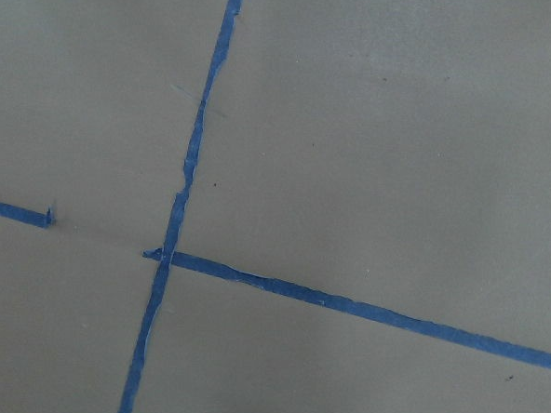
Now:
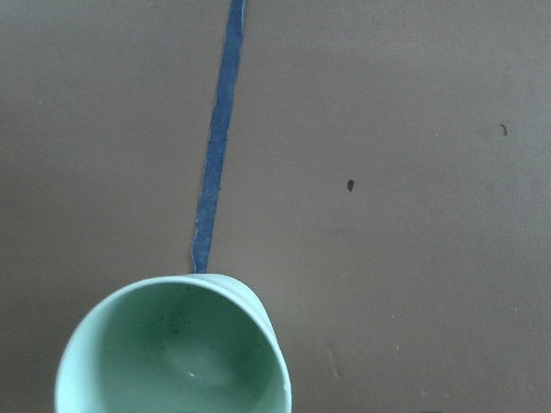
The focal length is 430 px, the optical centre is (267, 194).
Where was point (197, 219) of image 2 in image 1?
out of view
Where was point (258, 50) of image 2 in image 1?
[156, 368]
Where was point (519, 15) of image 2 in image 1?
[354, 373]
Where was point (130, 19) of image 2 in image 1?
[67, 329]
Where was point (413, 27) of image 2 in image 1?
[273, 370]
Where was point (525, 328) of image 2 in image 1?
out of view
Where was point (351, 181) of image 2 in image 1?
out of view
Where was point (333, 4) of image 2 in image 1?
[216, 341]
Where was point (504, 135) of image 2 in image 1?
out of view
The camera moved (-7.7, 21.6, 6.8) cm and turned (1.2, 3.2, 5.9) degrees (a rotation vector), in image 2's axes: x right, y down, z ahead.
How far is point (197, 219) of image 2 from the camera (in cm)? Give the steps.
In image 1: out of view, so can't triangulate
Estimated depth ≈ 22.6 cm
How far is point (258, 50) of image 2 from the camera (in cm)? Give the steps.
In image 1: (156, 368)
Lens distortion: small
Corrected for the turn = (156, 368) rotated by (-1.2, -3.2, -5.9) degrees = (148, 393)
Shift in y = 393 - 50 = 343 px
Pixels from centre = 393 - 194 = 199 px
Depth = (focal length · move down - pixels from centre · move ahead) / shift = (430 · 21.6 - 199 · 6.8) / 343 = (9288 - 1353.2) / 343 = 7934.8 / 343 = 23.1 cm
